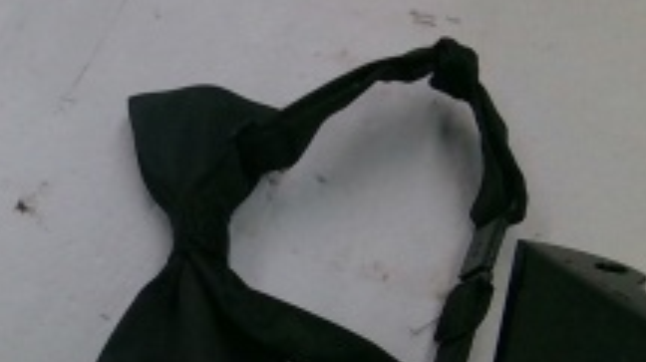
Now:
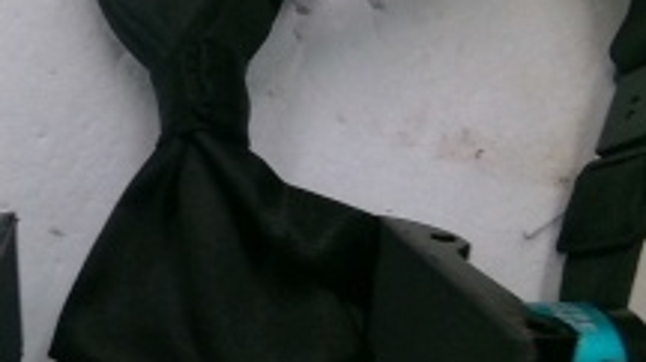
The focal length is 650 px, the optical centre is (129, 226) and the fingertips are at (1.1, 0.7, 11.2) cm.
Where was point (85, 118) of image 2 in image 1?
[127, 245]
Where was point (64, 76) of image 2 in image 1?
[115, 217]
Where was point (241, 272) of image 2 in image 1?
[215, 340]
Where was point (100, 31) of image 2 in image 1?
[140, 190]
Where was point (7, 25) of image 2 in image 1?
[80, 184]
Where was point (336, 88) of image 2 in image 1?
[293, 232]
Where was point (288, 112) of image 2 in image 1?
[261, 246]
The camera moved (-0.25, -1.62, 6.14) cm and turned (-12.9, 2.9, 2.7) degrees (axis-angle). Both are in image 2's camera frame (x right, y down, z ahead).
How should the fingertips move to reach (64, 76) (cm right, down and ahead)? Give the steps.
In image 1: (115, 217)
Lens distortion: small
With the camera's turn undone = (115, 217) rotated by (12.9, -2.9, -2.7) degrees = (77, 69)
Shift in x = 77 − 64 = 13 px
Pixels from centre = 77 − 129 = -52 px
Depth = (focal length × move right − pixels from centre × move ahead) ÷ shift = (650 × (-0.25) − (-52) × 6.14) ÷ 13 = (-162.5 − (-319.28)) ÷ 13 = 156.78 ÷ 13 = 12.1 cm
Right of the camera = (x − centre x) × depth ÷ focal length = (64 − 129) × 12.1 ÷ 650 = -1.2 cm
Down from the camera = (y − centre y) × depth ÷ focal length = (76 − 226) × 12.1 ÷ 650 = -2.8 cm
From the fingertips = (right, down, depth) − fingertips = (-1.2, -2.8, 12.1) − (1.1, 0.7, 11.2) = (-2.3, -3.5, 0.9) cm
If I closed now, would that point be between the fingertips? no
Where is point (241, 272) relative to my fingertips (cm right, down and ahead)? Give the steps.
In image 1: (215, 340)
Lens distortion: small
With the camera's turn undone = (215, 340) rotated by (12.9, -2.9, -2.7) degrees = (182, 189)
Shift in y = 189 − 272 = -83 px
Pixels from centre = 189 − 226 = -37 px
Depth = (focal length × move down − pixels from centre × move ahead) ÷ shift = (650 × (-1.62) − (-37) × 6.14) ÷ (-83) = (-1053 − (-227.18)) ÷ (-83) = -825.82 ÷ (-83) = 9.9 cm
Right of the camera = (x − centre x) × depth ÷ focal length = (241 − 129) × 9.9 ÷ 650 = 1.7 cm
Down from the camera = (y − centre y) × depth ÷ focal length = (272 − 226) × 9.9 ÷ 650 = 0.7 cm
From the fingertips = (right, down, depth) − fingertips = (1.7, 0.7, 9.9) − (1.1, 0.7, 11.2) = (0.6, 0.0, -1.3) cm
If I closed now, would that point be between the fingertips? yes
